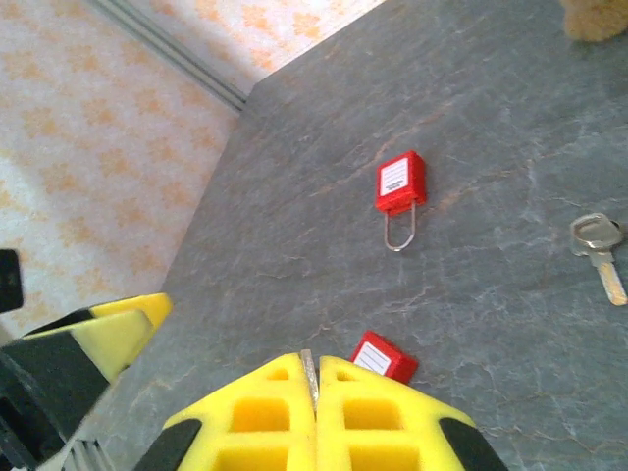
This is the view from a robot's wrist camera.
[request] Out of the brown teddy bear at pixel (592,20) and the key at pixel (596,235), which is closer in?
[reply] key
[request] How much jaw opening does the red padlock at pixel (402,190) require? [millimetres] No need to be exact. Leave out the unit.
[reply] 41
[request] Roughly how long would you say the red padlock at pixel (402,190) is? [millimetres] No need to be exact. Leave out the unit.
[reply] 81
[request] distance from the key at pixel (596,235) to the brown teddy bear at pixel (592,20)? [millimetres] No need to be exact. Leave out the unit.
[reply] 147
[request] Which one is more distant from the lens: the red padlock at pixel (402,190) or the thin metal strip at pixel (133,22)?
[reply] thin metal strip
